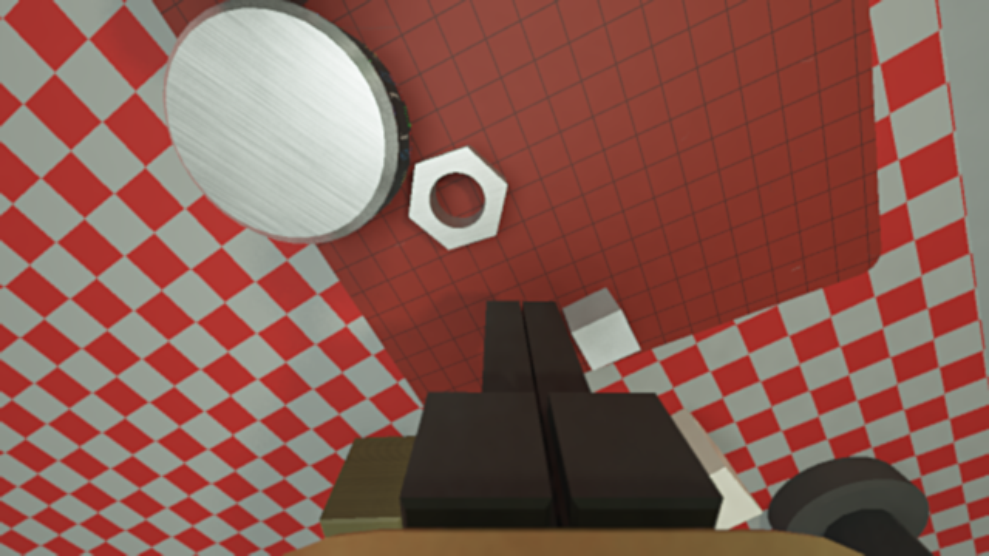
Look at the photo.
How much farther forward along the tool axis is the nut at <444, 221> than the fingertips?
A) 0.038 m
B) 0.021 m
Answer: A
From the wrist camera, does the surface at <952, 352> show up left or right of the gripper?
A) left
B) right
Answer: B
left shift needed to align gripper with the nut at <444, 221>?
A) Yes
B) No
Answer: A
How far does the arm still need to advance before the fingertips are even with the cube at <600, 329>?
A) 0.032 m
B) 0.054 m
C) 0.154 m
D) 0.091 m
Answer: A
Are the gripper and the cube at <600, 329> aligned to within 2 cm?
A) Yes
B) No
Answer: B
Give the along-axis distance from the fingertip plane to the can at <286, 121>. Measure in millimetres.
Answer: 16 mm.
